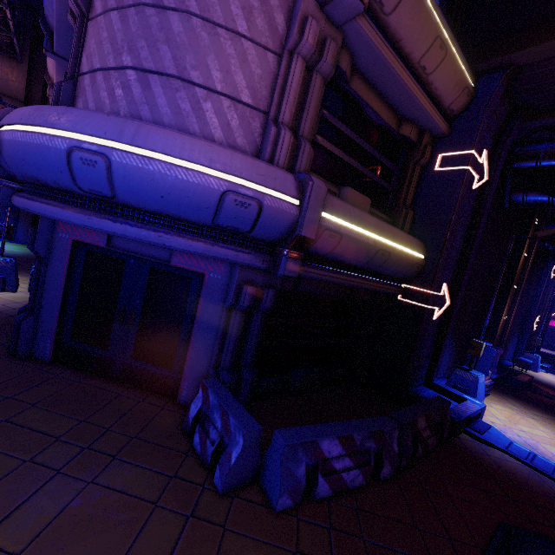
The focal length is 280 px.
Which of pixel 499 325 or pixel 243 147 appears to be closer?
pixel 243 147

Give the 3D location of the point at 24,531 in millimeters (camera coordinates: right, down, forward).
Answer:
(-2560, 2569, 2811)

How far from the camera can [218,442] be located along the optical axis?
4.07 m

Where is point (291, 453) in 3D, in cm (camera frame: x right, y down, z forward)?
(20, 243, 383)

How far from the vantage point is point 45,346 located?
18.8ft

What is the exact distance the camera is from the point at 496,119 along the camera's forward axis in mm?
8164

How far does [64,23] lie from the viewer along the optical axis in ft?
23.3

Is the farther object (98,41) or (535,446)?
(535,446)

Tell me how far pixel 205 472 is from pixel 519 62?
36.1 ft

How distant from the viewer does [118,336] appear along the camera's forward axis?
18.5 ft

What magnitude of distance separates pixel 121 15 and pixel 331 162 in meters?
4.64

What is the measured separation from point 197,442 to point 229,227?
344cm

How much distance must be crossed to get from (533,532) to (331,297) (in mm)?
5332

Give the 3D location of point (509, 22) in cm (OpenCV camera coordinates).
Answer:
(571, -627, 684)

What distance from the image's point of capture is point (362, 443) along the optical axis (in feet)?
14.9

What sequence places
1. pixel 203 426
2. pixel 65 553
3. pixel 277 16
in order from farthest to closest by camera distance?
pixel 277 16, pixel 203 426, pixel 65 553

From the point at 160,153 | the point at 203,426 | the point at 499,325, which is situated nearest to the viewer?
the point at 160,153

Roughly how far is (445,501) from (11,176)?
9.71 m

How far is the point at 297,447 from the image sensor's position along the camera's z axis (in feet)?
12.6

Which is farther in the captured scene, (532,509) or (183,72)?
(532,509)

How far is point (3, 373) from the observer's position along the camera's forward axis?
5.09 meters

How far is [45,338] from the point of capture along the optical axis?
225 inches

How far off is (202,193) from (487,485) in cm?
740
